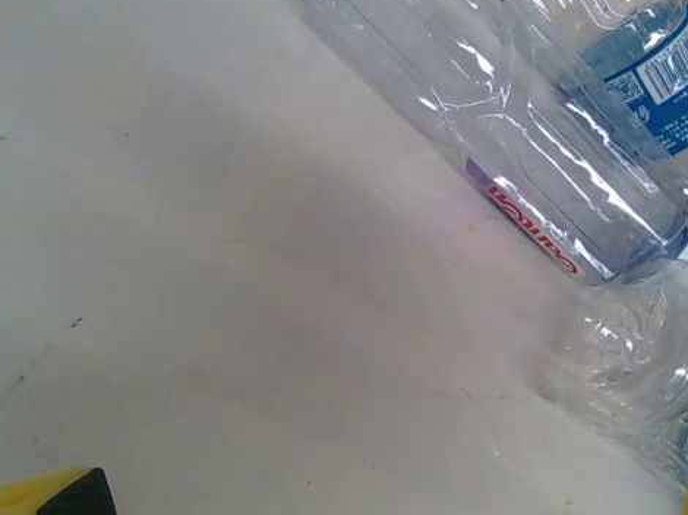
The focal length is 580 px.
> If we want the squarish bottle at (504,135) and the blue-label bottle at (650,49) less likely to touch, which way should the blue-label bottle at (650,49) be nudged sideways in the picture, left or right?
Right
> If the items were listed from top to bottom as they appear in the image, would the squarish bottle at (504,135) come before the blue-label bottle at (650,49)?
No
> In pixel coordinates, is x of the blue-label bottle at (650,49) minus x of the squarish bottle at (504,135) positive or negative?
Positive
